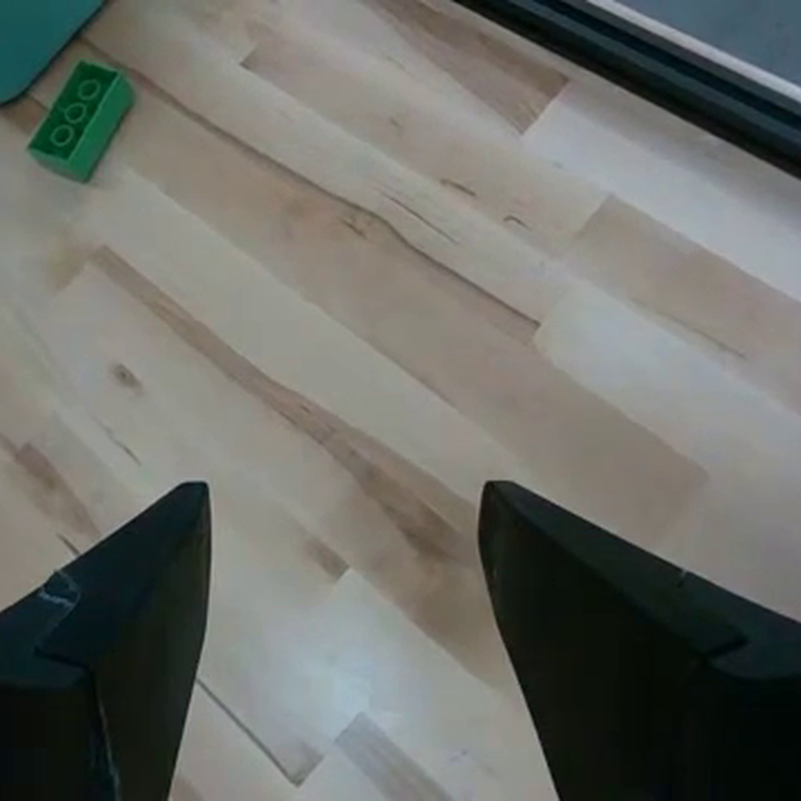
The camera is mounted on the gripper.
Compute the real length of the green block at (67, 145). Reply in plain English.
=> The longest measurement of the green block at (67, 145) is around 0.070 m.
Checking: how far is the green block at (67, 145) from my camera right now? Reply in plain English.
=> Along the camera's viewing axis, the green block at (67, 145) is 0.408 m out.
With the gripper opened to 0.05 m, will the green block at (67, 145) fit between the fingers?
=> yes
